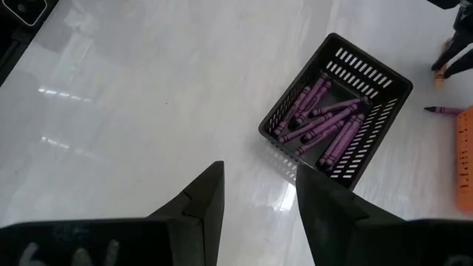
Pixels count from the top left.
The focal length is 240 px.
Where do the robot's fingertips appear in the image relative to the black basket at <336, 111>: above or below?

below

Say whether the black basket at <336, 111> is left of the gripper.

nope

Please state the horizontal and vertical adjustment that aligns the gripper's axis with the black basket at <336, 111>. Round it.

right: 5 in and down: 1 in

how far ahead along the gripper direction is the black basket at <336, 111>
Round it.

roughly 8 in

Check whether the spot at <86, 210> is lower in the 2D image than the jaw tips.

yep

